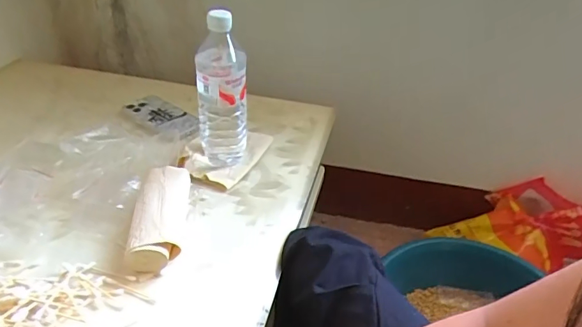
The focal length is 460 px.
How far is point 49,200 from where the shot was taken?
23.36 inches

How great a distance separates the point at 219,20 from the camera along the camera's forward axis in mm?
544

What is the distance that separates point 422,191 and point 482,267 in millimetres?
202

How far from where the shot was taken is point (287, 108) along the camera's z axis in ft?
2.548

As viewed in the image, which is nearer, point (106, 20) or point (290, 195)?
point (290, 195)

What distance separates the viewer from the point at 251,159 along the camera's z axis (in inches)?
26.28

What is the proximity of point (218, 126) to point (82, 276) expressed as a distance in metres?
0.254

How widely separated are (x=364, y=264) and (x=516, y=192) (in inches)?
24.58

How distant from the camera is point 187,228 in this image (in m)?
0.563

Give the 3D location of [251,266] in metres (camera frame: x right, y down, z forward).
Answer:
(-0.046, 0.121, 0.535)

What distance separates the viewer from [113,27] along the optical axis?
3.343 ft

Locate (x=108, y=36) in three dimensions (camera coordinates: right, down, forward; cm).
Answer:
(-41.5, -28.9, 103.6)

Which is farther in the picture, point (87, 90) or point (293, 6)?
point (87, 90)

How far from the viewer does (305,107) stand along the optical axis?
2.556 ft

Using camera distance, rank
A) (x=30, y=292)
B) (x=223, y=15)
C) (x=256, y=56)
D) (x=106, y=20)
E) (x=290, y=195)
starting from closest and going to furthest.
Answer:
(x=30, y=292) → (x=223, y=15) → (x=290, y=195) → (x=256, y=56) → (x=106, y=20)

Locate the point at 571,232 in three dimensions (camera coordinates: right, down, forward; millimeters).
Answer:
(588, 144, 956)

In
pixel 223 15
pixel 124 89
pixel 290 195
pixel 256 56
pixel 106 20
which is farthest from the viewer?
pixel 106 20

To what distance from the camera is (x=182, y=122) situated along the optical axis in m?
0.732

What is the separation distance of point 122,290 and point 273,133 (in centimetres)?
33.1

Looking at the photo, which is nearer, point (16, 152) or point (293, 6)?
point (293, 6)

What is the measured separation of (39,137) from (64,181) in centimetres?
15.7

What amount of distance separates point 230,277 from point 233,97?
23.1 cm

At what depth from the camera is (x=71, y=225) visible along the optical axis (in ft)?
1.851
